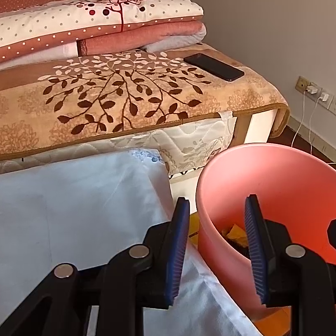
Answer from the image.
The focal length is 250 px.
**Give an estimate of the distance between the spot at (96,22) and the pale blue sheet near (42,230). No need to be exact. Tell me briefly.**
Around 48cm, point to point.

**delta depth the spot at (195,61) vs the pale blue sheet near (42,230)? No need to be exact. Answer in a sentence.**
The spot at (195,61) is farther by 35cm.

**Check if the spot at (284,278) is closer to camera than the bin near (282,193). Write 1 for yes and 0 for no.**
1

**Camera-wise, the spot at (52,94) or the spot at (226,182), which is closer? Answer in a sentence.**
The spot at (226,182) is in front.

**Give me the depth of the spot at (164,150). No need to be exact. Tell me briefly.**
Estimated at 54cm.

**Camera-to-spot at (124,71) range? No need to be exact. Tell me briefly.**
Estimated at 52cm.

